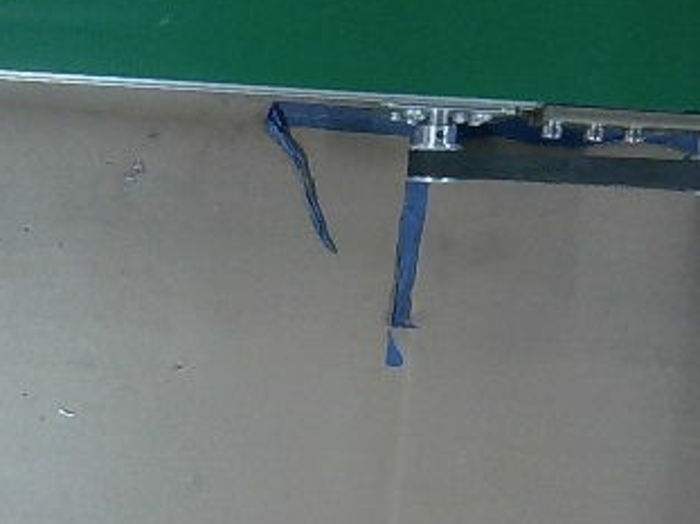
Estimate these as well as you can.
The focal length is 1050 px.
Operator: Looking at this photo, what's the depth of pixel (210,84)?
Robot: Roughly 36.8 centimetres
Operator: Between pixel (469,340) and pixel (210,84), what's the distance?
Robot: Roughly 15.9 centimetres
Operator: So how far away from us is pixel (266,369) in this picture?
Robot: Roughly 44.6 centimetres
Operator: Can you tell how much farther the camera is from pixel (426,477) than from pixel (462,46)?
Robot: Roughly 8.0 centimetres
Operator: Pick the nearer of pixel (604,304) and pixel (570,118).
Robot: Pixel (570,118)
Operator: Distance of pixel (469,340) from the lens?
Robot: Roughly 44.8 centimetres
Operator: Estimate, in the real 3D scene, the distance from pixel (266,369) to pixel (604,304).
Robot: Roughly 14.5 centimetres
